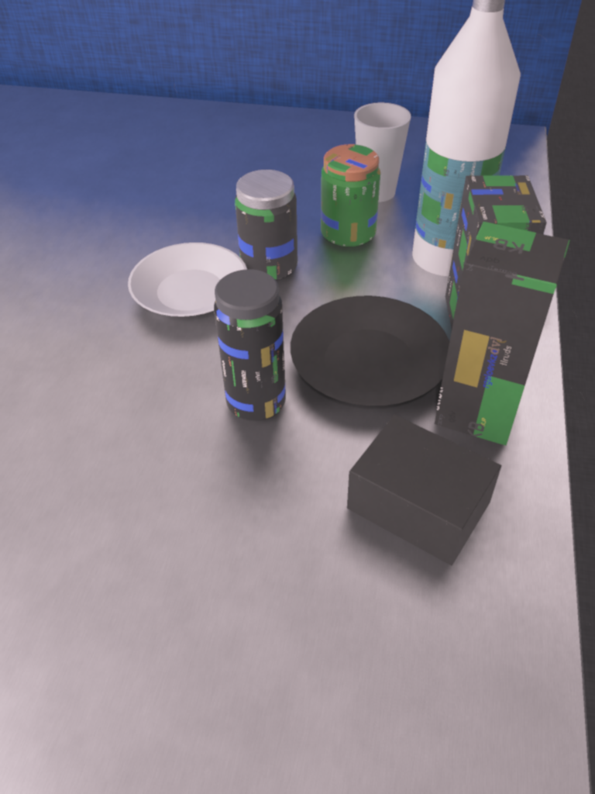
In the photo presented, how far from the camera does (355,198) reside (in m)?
0.876

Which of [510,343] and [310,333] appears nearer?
[510,343]

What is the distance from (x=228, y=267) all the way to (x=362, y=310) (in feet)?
0.598

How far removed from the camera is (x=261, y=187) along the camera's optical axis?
0.819m

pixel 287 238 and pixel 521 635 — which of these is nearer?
pixel 521 635

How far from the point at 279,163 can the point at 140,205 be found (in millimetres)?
225

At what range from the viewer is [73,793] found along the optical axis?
49.8cm

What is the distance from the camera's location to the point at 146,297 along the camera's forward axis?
0.849m

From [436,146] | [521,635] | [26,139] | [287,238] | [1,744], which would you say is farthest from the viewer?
[26,139]

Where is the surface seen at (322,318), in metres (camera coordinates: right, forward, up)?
(0.029, 0.812, 0.089)

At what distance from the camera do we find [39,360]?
2.616 feet

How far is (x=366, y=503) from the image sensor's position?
24.81 inches

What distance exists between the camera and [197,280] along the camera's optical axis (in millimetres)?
885

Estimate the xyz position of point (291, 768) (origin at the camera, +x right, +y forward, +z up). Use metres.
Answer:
(-0.004, 0.507, -0.264)

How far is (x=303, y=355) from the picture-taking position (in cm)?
77.2

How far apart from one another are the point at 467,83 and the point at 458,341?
11.04 inches

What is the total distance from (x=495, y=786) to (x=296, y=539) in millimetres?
243

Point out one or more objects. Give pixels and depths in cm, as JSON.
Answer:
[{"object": "jar", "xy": [251, 343], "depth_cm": 64.6}]
